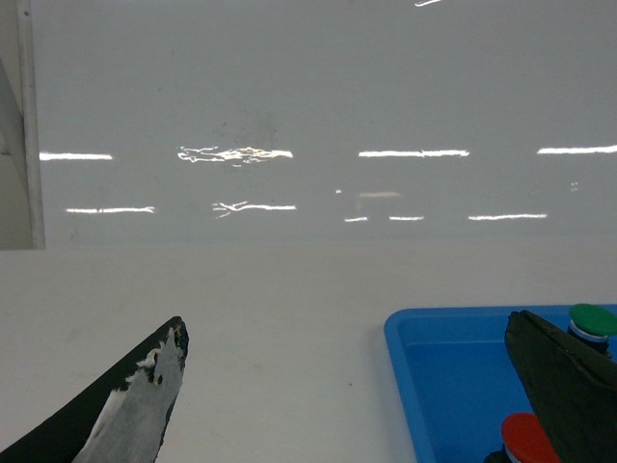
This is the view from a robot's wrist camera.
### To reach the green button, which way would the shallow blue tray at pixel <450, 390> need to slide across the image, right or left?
right

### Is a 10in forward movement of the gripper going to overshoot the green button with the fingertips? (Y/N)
Y

